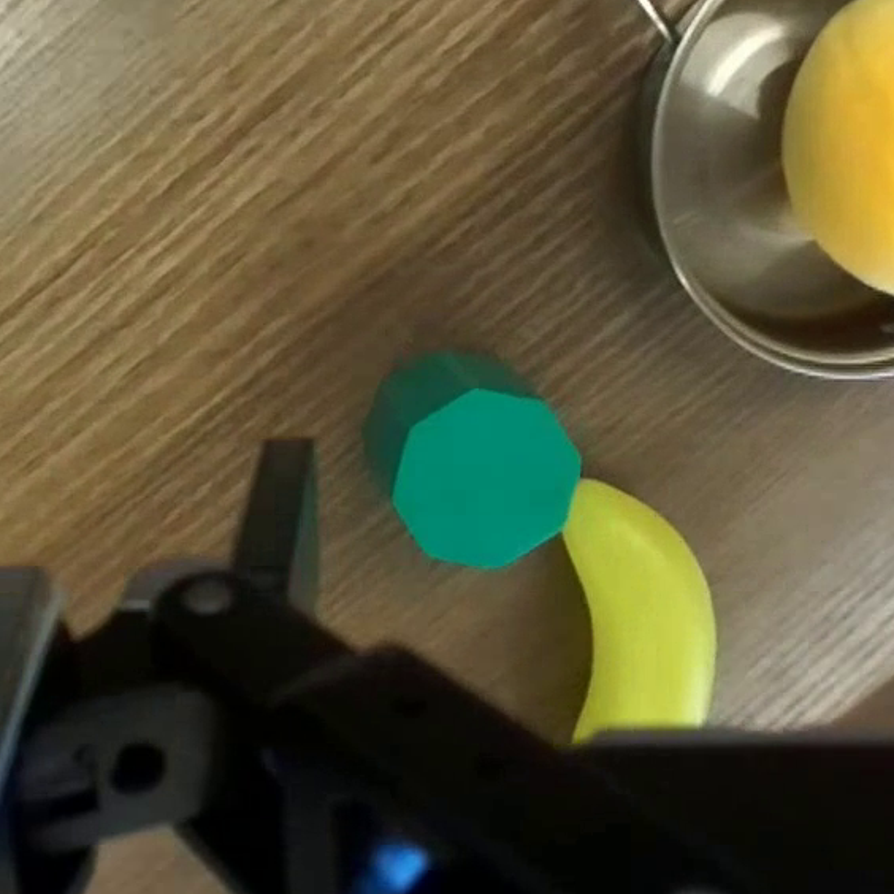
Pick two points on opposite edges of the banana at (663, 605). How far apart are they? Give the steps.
True span ≈ 3.0 cm
Edges: (587, 609), (712, 603)
Span in pixels = √((712 − 587)² + (609 − 603)²) = 125 px
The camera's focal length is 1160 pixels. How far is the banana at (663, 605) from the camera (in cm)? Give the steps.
Distance = focal length × true span / span in pixels = 1160 × 3.0 / 125 = 27.8 cm
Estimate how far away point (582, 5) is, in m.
0.273
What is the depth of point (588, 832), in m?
0.077
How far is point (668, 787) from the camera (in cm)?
8.8
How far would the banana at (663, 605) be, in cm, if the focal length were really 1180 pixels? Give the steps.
Distance = focal length × true span / span in pixels = 1180 × 3.0 / 125 = 28.3 cm
